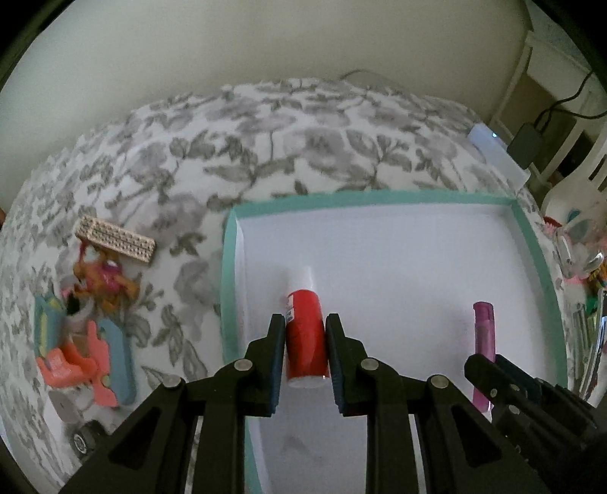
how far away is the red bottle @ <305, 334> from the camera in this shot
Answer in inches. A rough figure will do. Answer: 4 inches
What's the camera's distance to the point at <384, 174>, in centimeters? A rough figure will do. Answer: 21 centimeters
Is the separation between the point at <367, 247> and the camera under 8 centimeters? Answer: No
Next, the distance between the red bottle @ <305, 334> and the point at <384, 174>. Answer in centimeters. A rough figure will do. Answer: 18 centimeters
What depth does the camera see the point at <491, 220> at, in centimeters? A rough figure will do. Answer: 19 centimeters
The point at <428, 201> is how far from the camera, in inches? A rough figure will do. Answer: 7 inches
